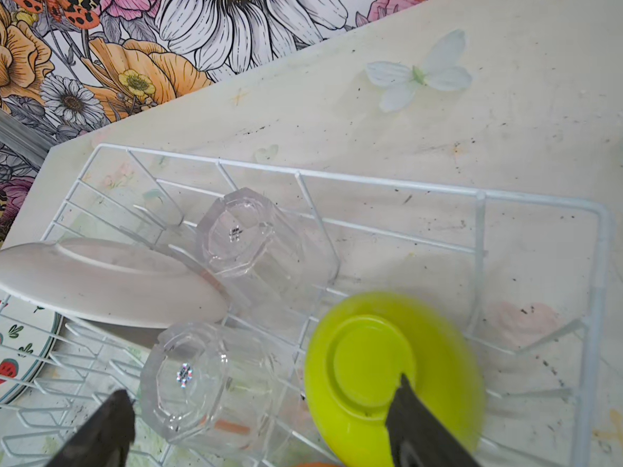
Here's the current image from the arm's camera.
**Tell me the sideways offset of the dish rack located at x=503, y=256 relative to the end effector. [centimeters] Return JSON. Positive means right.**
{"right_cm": 18.5}

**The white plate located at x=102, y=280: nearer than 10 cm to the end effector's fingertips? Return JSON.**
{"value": false}

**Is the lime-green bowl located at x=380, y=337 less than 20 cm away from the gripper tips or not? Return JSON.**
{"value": true}

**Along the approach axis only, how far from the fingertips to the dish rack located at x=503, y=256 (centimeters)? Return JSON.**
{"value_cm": 15.7}

